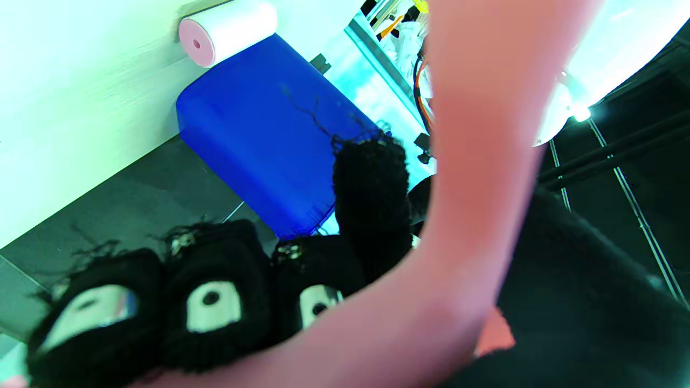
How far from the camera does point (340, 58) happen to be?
38.93 inches

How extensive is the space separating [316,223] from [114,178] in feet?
1.094

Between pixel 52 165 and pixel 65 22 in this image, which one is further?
pixel 52 165

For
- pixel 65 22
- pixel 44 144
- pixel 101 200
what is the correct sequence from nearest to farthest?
pixel 65 22 → pixel 44 144 → pixel 101 200

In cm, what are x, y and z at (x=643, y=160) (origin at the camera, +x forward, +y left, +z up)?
(245.1, -261.0, 32.2)

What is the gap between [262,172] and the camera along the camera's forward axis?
39.3cm

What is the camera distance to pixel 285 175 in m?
0.398

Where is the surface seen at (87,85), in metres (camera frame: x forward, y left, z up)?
(0.232, 0.198, 0.090)

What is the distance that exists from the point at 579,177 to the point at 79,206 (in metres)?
3.366

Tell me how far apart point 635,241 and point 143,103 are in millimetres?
3114

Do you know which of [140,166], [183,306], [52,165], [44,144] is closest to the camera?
[183,306]

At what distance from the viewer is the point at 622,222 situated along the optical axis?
228.1cm

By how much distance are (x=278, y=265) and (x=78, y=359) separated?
4.0 centimetres

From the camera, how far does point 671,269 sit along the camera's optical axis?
2003 millimetres

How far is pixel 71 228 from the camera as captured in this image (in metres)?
0.408

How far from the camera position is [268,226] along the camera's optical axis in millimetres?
515

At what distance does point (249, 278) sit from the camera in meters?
0.067

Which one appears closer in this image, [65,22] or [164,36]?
[65,22]

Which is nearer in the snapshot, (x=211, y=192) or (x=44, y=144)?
(x=44, y=144)

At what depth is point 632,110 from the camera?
277.3 centimetres

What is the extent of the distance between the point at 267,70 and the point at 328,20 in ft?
1.155

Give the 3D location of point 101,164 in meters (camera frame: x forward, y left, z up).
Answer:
(0.341, 0.273, 0.041)

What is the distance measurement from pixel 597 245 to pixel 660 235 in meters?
3.150
